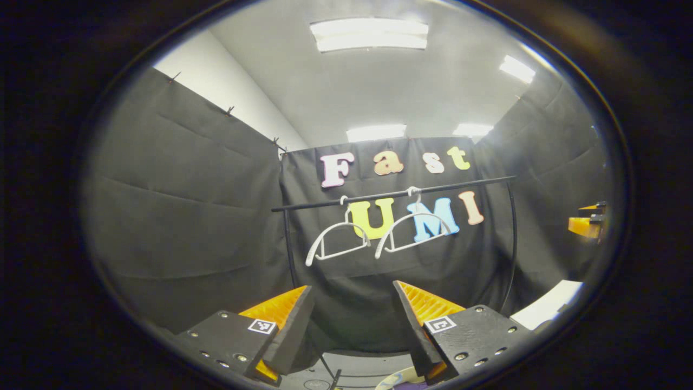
* **viewer distance to the black rail near [390, 195] (millimetres):** 598
* **the black rail near [390, 195] to the surface at [477, 252] straight line (millimetres):** 1055
* **more distant of the surface at [319, 93] / the surface at [243, 306]:** surface at [319, 93]
* **depth of the surface at [452, 201] (millimetres):** 1179
